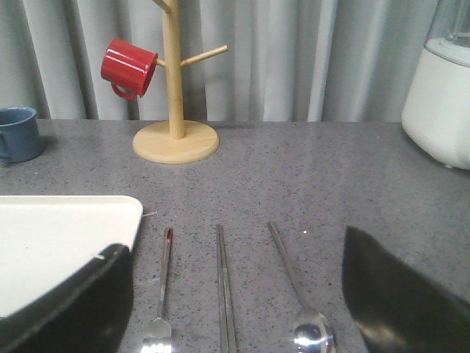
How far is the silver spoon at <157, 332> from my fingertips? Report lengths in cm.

25.2

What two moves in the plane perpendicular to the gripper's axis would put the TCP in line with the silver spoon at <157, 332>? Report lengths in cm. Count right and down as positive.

[-7.2, 18.3]

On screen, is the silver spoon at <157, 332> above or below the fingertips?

below

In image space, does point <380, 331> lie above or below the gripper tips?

below

